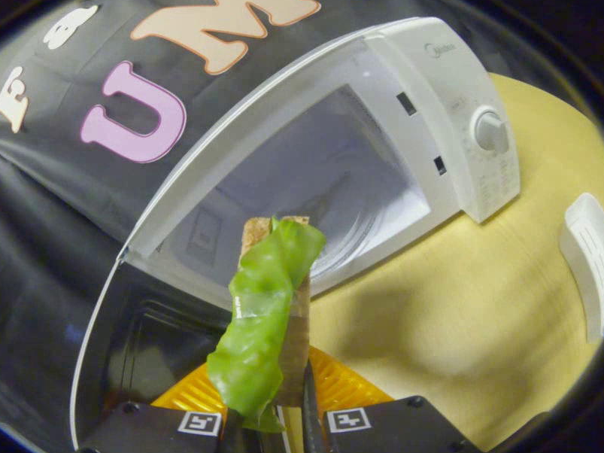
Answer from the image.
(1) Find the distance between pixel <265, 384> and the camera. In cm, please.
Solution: 7.7 cm
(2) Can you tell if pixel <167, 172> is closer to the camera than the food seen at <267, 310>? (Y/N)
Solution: N
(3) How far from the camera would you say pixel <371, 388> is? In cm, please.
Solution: 8.1 cm
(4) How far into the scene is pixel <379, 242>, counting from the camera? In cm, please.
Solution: 28.4 cm
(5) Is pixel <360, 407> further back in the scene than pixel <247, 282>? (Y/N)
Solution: N
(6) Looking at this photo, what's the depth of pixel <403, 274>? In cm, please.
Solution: 28.1 cm
